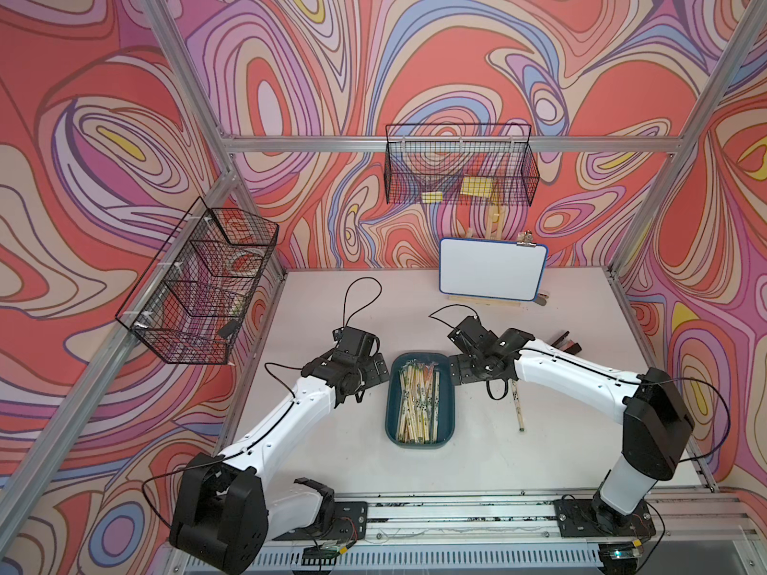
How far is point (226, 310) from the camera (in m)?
0.78
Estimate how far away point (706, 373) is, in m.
0.85
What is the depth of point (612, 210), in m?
1.09
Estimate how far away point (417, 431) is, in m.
0.84
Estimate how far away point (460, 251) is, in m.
0.97
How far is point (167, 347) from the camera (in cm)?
65.5
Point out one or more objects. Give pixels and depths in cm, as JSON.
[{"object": "wooden whiteboard stand", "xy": [494, 223], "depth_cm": 93.6}, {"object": "small white whiteboard", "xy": [498, 269], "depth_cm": 99.9}]
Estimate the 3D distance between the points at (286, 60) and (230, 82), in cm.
14.5
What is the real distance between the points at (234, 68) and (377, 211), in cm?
47.8
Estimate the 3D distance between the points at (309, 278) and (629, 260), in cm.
110.1
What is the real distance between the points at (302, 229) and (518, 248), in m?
0.69
